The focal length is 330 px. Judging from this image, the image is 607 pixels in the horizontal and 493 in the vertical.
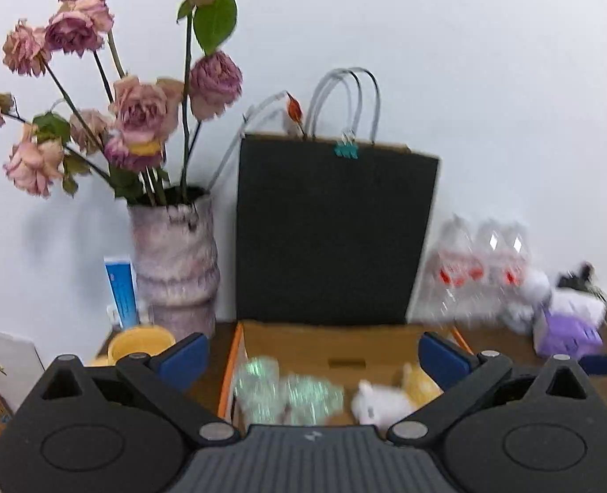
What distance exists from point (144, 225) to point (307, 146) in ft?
0.766

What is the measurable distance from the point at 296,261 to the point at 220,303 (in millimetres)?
223

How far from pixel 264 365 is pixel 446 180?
1.382 feet

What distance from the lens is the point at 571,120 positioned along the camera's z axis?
19.01 inches

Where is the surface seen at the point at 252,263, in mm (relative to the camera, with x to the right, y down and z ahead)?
(-68, 22, 436)

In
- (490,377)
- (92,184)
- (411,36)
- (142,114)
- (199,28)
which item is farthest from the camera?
(92,184)

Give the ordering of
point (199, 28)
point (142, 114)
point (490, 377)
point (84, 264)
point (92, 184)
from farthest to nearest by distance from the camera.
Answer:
1. point (84, 264)
2. point (92, 184)
3. point (142, 114)
4. point (199, 28)
5. point (490, 377)

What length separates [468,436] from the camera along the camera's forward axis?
0.051 metres

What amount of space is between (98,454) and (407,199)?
1.373 ft

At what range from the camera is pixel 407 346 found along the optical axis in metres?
0.485

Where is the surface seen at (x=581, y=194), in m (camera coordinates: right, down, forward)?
(0.630, -0.125, 0.548)

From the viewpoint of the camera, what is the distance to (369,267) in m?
0.446

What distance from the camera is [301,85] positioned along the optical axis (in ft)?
1.512

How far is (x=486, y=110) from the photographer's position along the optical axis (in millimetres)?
482

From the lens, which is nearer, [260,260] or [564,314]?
[260,260]

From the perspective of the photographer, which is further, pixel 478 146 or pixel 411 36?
pixel 478 146

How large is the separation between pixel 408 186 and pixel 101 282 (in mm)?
582

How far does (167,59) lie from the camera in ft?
1.402

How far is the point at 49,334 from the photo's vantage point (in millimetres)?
615

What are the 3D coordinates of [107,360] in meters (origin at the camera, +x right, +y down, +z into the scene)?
(-0.257, 0.147, 0.358)

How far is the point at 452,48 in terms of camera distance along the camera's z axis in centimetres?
43.9

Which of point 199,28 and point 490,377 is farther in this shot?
point 199,28

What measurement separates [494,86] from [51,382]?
654 mm
